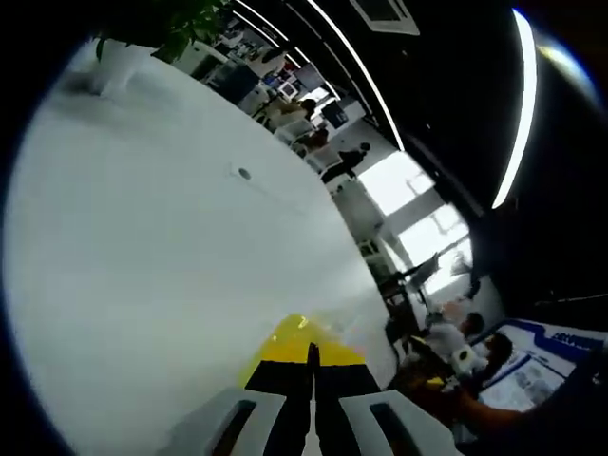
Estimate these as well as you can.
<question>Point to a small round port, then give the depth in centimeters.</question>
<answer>(244, 174), 44.9cm</answer>
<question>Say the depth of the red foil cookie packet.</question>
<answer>No red foil cookie packet in this image.</answer>
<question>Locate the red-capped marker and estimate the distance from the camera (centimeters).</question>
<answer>Not in frame.</answer>
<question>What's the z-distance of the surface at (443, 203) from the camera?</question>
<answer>Approximately 393.9cm.</answer>
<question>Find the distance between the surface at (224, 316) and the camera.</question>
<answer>Approximately 21.6cm.</answer>
